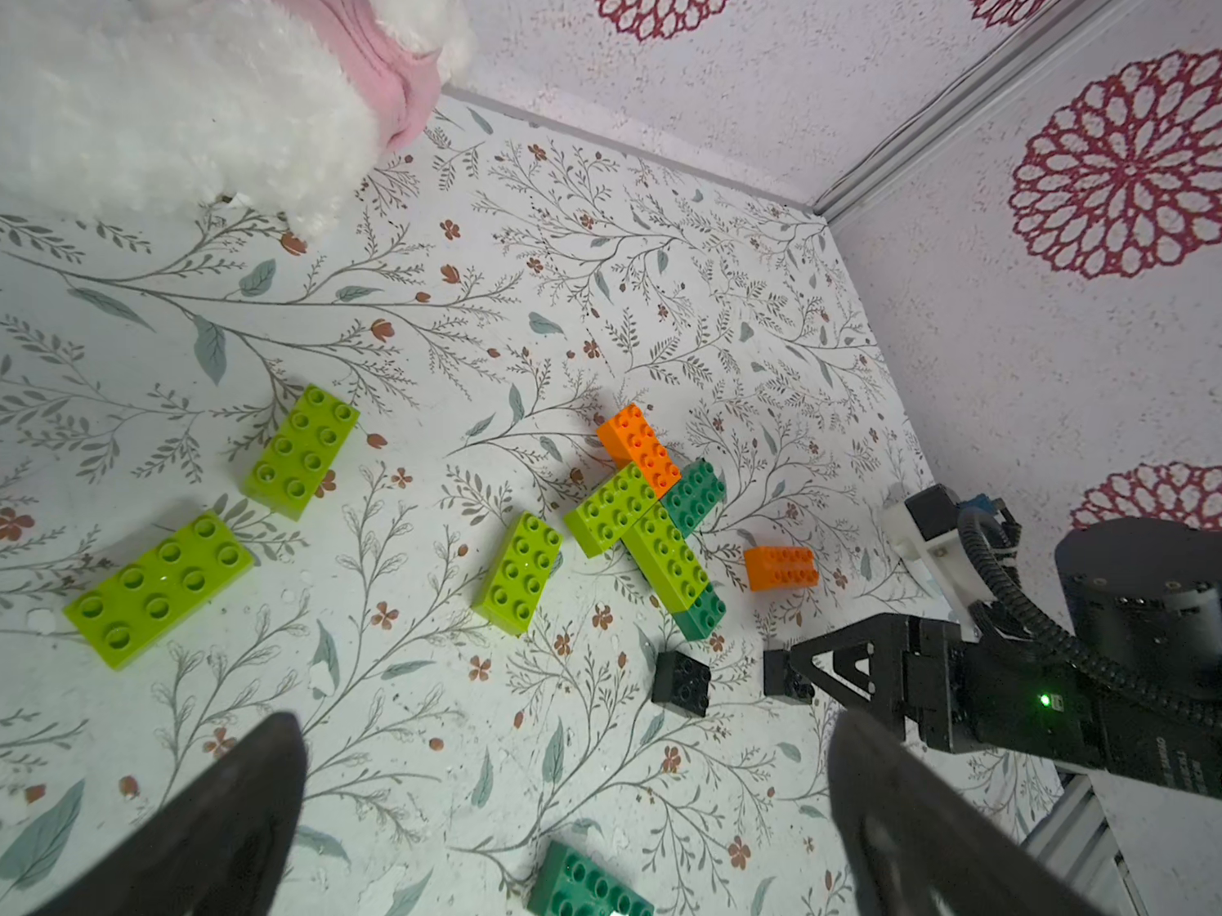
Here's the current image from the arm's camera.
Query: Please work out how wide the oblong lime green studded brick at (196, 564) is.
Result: 1.2 inches
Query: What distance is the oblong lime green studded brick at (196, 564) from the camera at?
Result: 10.0 inches
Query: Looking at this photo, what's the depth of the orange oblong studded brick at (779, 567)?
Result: 18.1 inches
